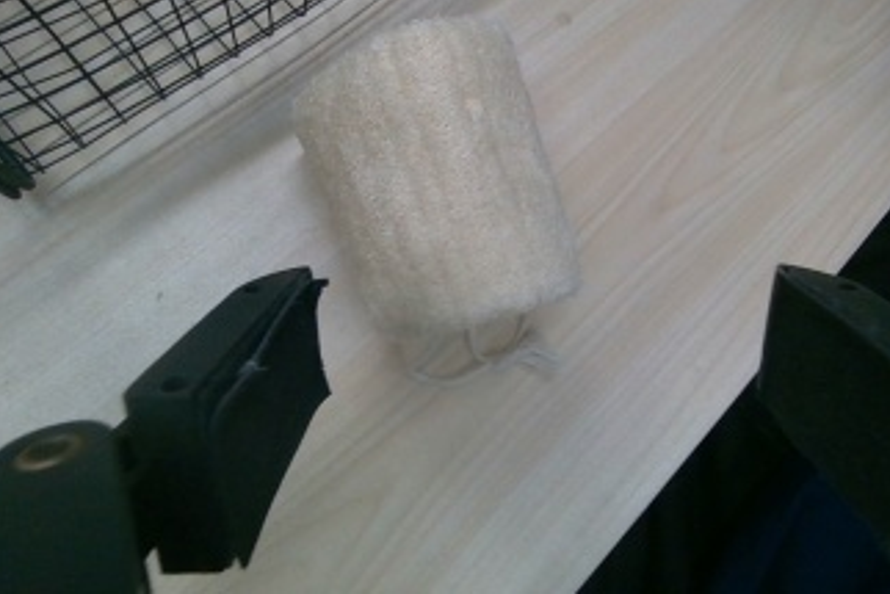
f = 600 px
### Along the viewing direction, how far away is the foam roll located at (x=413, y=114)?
roughly 14.5 centimeters

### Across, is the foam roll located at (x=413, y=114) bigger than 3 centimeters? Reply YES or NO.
YES

